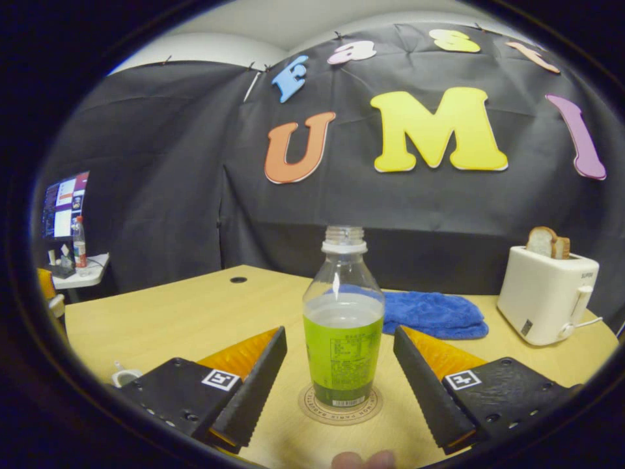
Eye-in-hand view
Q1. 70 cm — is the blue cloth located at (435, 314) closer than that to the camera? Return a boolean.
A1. True

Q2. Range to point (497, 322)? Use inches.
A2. 10.4 in

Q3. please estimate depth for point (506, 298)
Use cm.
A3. 27.0 cm

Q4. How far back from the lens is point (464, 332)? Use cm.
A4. 25.7 cm

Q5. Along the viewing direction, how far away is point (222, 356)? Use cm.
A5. 9.3 cm

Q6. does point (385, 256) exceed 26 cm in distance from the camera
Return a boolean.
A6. True

